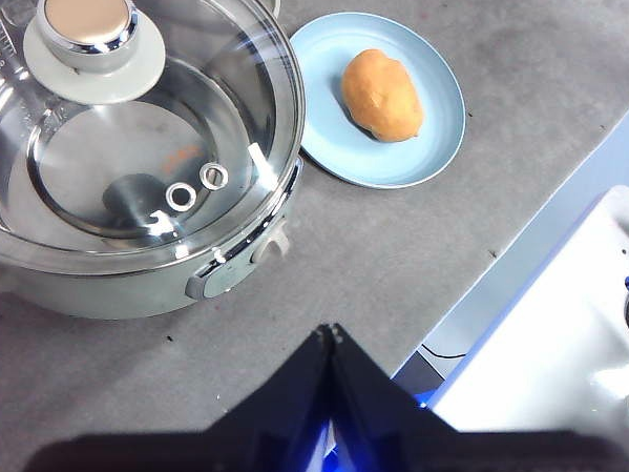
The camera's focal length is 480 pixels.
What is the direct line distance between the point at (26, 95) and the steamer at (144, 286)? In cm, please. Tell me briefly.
About 17.8 centimeters apart.
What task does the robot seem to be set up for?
Possibly moving food between dish and pot
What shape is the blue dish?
The blue dish is round.
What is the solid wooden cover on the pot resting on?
The pot's cover is not solid wood; it is see-through and sits on top of the pot.
